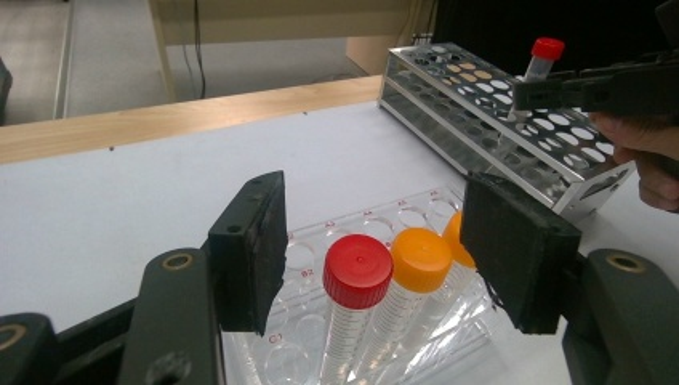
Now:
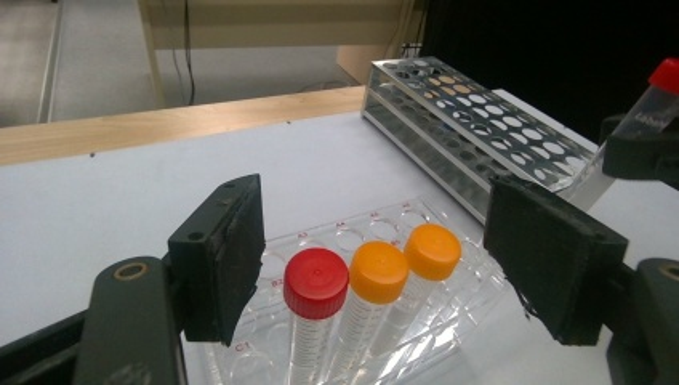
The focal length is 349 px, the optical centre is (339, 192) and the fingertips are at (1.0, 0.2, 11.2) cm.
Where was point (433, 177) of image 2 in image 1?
[454, 165]
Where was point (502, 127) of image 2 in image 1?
[526, 113]
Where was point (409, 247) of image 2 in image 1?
[450, 234]
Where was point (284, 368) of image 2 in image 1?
[315, 359]
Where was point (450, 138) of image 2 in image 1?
[471, 126]
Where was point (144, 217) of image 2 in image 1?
[165, 210]
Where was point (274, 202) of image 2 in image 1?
[294, 194]
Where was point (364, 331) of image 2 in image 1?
[401, 321]
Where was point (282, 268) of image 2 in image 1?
[318, 257]
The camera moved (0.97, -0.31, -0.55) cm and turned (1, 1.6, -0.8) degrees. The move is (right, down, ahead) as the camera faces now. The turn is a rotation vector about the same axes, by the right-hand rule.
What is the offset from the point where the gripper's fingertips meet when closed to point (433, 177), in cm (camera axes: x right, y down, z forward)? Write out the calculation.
Same point in image 1: (454, 165)
Lens distortion: small, but the parallax is too slight for a reliable depth
Depth by eye ≈ 36.2 cm
Right of the camera = (x - centre x) × depth / focal length = (433 - 339) × 36.2 / 349 = 9.8 cm
Down from the camera = (y - centre y) × depth / focal length = (177 - 192) × 36.2 / 349 = -1.6 cm
Offset = (right, down, depth) - fingertips = (9.8, -1.6, 36.2) - (1.0, 0.2, 11.2) = (8.8, -1.8, 25.0) cm
Would the fingertips close on that exact spot? no
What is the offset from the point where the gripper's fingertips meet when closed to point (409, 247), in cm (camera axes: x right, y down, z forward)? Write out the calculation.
Same point in image 1: (450, 234)
Lens distortion: small
With the camera's turn undone = (450, 234) rotated by (-1, -1.6, 0.8) degrees = (439, 241)
Disparity in x = 439 - 409 = 30 px
Pixels from centre = 439 - 339 = 100 px
Depth = (focal length × move right - pixels from centre × move ahead) / disparity = (349 × 0.97 - 100 × (-0.55)) / 30 = (338.53 - (-55)) / 30 = 393.53 / 30 = 13.1 cm
Right of the camera = (x - centre x) × depth / focal length = (409 - 339) × 13.1 / 349 = 2.6 cm
Down from the camera = (y - centre y) × depth / focal length = (247 - 192) × 13.1 / 349 = 2.1 cm
Offset = (right, down, depth) - fingertips = (2.6, 2.1, 13.1) - (1.0, 0.2, 11.2) = (1.6, 1.9, 1.9) cm
Would the fingertips close on that exact spot? no
